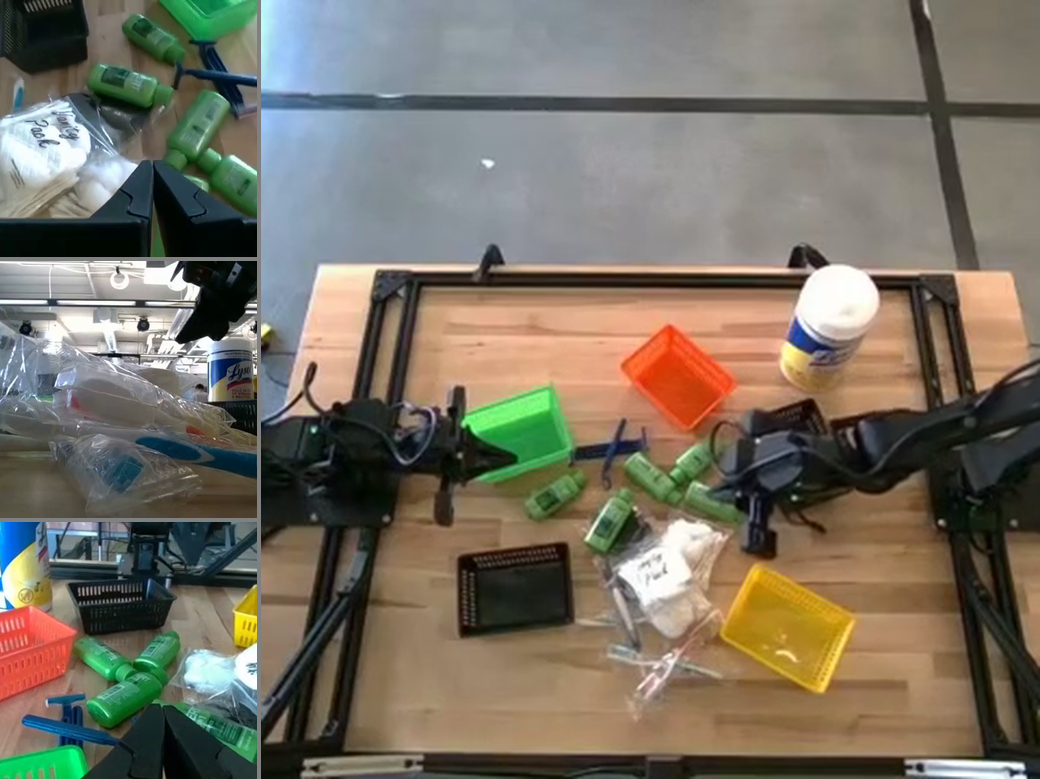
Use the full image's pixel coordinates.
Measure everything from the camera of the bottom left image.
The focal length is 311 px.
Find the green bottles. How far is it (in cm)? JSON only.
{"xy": [121, 699], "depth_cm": 31.0}
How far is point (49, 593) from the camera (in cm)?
54.5
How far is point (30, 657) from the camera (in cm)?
33.0
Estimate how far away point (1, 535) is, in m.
0.450
